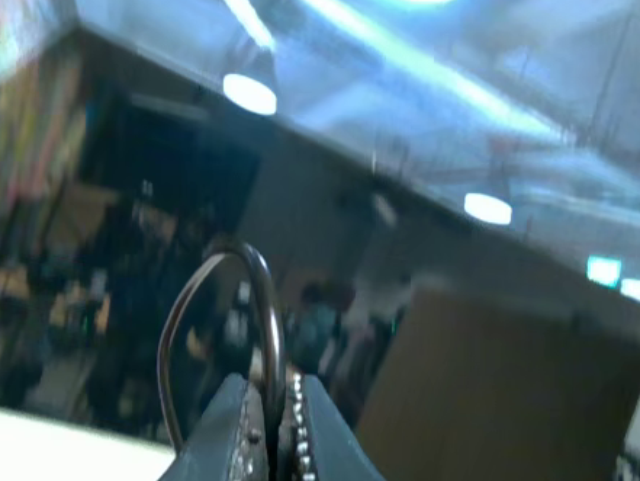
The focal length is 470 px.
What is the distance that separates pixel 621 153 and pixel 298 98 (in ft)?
2.199

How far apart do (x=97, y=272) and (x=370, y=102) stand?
1.595ft

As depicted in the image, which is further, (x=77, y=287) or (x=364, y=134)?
(x=364, y=134)

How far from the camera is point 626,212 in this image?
1011 millimetres

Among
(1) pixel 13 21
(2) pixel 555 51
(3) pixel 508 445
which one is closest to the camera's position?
(1) pixel 13 21

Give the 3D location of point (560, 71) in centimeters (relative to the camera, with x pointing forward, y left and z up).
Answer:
(85.6, -41.6, 29.3)

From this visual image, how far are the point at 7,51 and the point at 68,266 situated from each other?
26.8 cm

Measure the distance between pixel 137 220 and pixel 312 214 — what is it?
0.878 feet

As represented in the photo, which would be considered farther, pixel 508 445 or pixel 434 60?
pixel 508 445

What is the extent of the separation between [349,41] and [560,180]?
0.508m

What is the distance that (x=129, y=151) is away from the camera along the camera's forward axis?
0.600 meters

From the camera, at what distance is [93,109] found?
57.2 cm

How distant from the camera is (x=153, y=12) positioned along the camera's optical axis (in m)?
0.584

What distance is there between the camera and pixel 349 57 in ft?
2.440

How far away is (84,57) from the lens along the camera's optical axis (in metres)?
0.559

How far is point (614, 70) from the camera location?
34.68 inches

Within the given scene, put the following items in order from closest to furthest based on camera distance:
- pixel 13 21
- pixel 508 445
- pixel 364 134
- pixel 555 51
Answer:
1. pixel 13 21
2. pixel 364 134
3. pixel 555 51
4. pixel 508 445

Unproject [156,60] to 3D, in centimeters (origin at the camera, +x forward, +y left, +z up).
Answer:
(59.9, 21.6, 23.7)

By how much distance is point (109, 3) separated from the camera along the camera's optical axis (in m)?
0.559

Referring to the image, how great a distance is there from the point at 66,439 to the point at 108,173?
1.055 feet

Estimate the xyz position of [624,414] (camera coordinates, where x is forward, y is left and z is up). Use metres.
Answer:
(0.939, -0.569, -0.328)

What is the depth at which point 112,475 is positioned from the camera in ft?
1.561

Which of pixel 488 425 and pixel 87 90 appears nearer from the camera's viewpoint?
pixel 87 90
